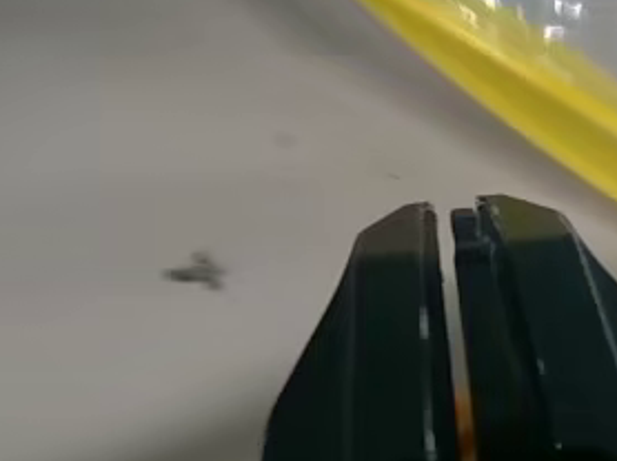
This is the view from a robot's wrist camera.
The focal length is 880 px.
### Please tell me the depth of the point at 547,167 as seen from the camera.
0.151m or so.

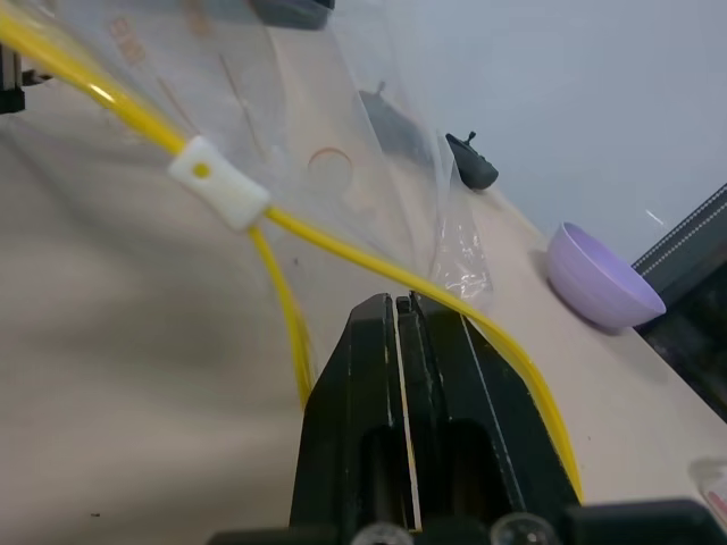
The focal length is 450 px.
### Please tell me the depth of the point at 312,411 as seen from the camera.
0.066m or so.

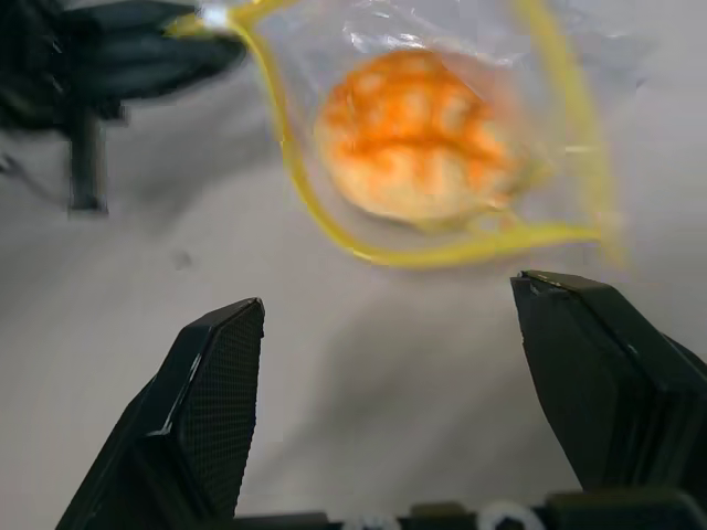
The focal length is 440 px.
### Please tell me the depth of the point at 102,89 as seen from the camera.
0.167m or so.

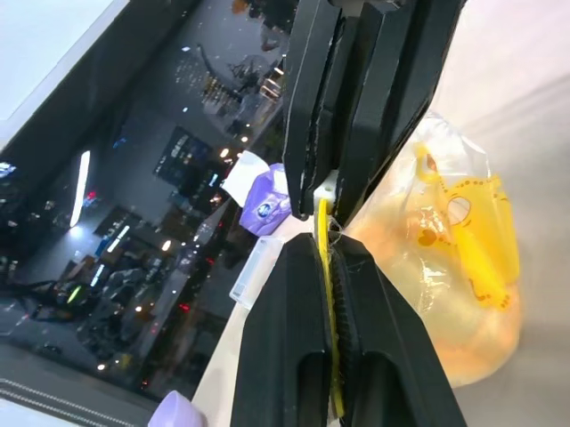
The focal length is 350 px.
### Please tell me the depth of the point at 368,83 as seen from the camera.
0.079m or so.

